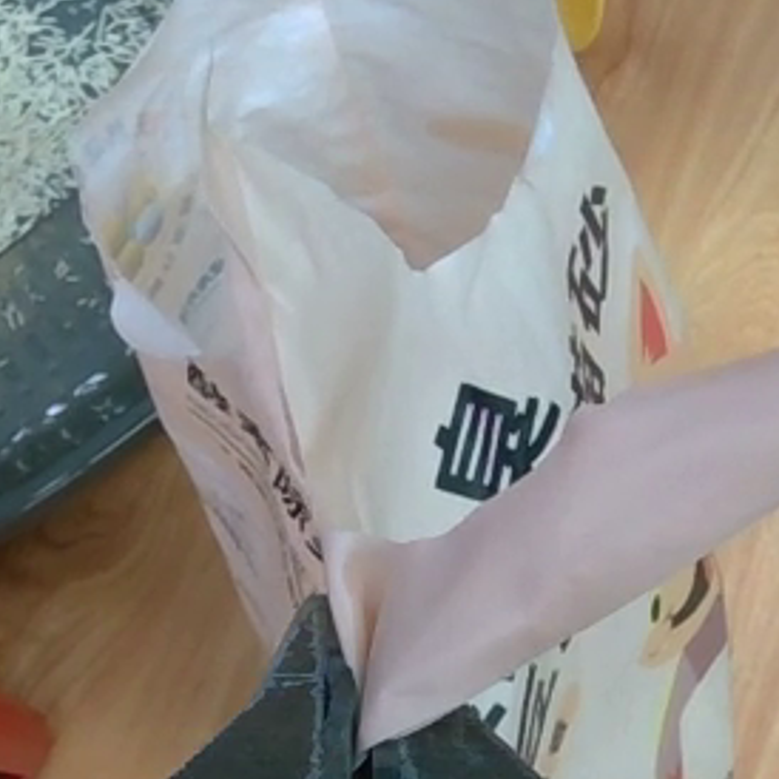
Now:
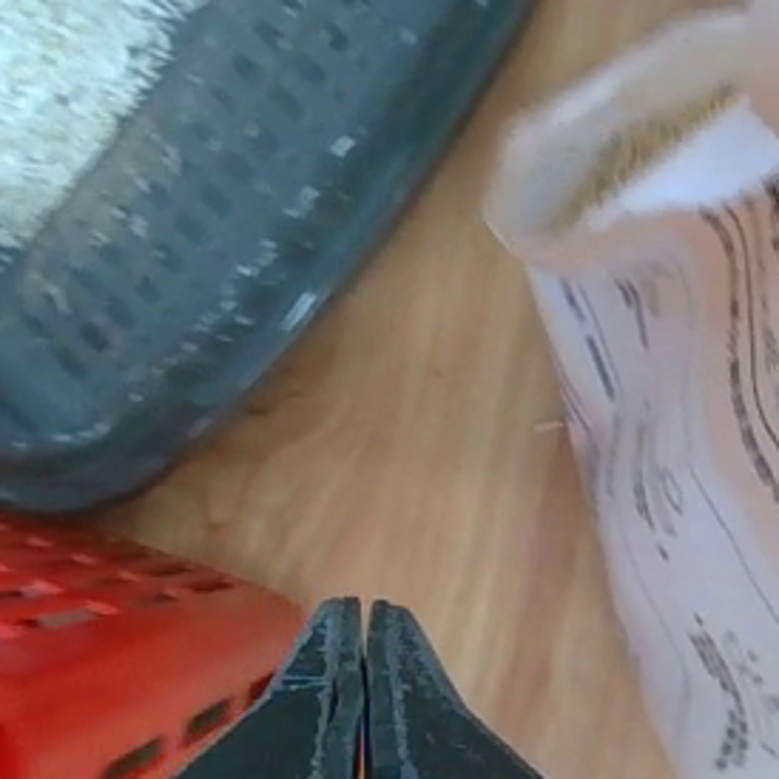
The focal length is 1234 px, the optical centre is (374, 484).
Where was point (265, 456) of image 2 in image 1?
[53, 586]
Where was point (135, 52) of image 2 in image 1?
[21, 220]
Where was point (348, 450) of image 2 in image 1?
[131, 593]
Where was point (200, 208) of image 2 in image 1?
[48, 334]
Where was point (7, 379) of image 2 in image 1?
out of view
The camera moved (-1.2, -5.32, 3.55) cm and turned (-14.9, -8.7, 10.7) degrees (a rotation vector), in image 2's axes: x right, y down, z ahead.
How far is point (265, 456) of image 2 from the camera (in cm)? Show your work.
Same point in image 1: (53, 586)
Lens distortion: small
With the camera's turn undone = (53, 586) rotated by (14.9, 8.7, -10.7) degrees = (239, 305)
Disparity in y = 305 - 456 = -151 px
Pixels from centre = 305 - 484 = -179 px
Depth = (focal length · move down - pixels from centre · move ahead) / disparity = (1234 · (-5.32) - (-179) · 3.55) / (-151) = (-6564.88 - (-635.45)) / (-151) = -5929.43 / (-151) = 39.3 cm
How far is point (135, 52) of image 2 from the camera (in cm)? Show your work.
Same point in image 1: (21, 220)
Lens distortion: small
With the camera's turn undone = (21, 220) rotated by (14.9, 8.7, -10.7) degrees = (120, -66)
Disparity in y = -66 - 52 = -118 px
Pixels from centre = -66 - 484 = -550 px
Depth = (focal length · move down - pixels from centre · move ahead) / disparity = (1234 · (-5.32) - (-550) · 3.55) / (-118) = (-6564.88 - (-1952.5)) / (-118) = -4612.38 / (-118) = 39.1 cm
